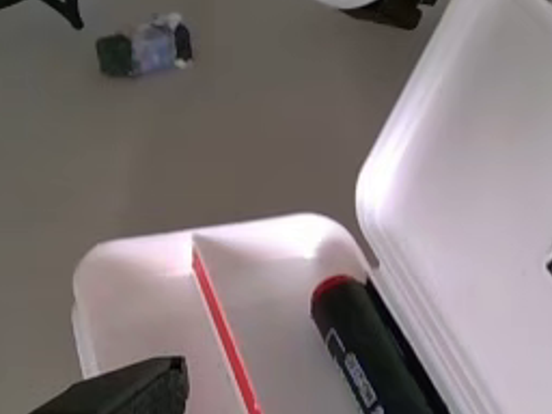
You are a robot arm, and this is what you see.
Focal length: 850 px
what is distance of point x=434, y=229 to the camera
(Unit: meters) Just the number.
0.248
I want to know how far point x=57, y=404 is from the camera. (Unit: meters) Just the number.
0.083
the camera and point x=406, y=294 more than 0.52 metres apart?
nope
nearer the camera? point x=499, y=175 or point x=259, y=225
point x=499, y=175
